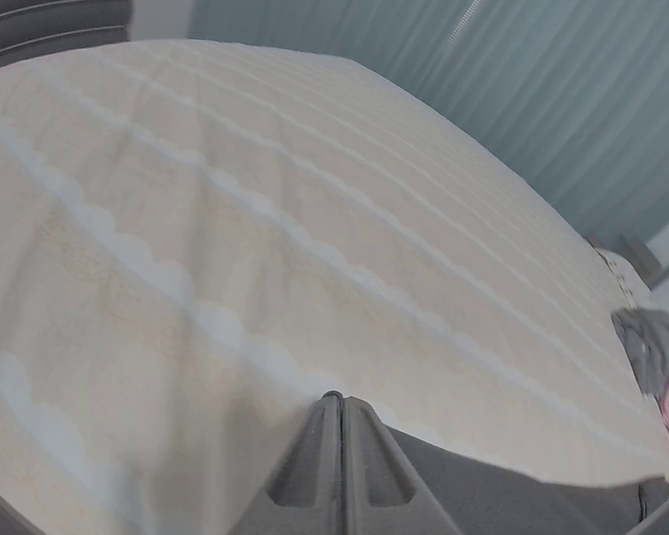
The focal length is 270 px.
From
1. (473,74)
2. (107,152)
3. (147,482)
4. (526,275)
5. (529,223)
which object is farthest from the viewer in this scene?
(473,74)

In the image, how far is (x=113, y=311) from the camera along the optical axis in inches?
3.55

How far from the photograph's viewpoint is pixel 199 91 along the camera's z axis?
0.769 feet

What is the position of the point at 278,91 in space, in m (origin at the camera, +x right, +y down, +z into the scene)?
(-0.077, -0.236, 0.317)

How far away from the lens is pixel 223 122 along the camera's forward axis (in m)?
0.211

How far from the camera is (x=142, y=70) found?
8.72 inches

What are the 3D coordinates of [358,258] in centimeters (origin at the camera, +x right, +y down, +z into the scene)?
(1.6, -0.6, 17.5)

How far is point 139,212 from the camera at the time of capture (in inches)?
4.82

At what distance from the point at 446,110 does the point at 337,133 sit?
49.52 inches

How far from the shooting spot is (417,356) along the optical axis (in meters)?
0.145

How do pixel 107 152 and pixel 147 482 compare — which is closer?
pixel 147 482

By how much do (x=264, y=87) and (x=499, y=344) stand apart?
0.395 metres

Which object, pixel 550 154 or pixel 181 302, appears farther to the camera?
pixel 550 154

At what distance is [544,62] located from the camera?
855 mm

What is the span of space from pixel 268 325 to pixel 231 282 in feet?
0.091

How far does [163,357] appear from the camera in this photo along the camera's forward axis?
0.298 ft

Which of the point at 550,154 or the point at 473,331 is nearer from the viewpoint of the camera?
the point at 473,331

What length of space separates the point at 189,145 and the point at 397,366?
204 mm

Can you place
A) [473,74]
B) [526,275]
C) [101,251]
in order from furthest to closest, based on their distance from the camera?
[473,74]
[526,275]
[101,251]

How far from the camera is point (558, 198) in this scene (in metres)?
1.196

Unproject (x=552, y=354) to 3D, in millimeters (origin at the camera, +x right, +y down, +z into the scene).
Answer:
(218, 87, 213)

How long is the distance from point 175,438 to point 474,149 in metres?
0.956

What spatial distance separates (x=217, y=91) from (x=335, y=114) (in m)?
0.161
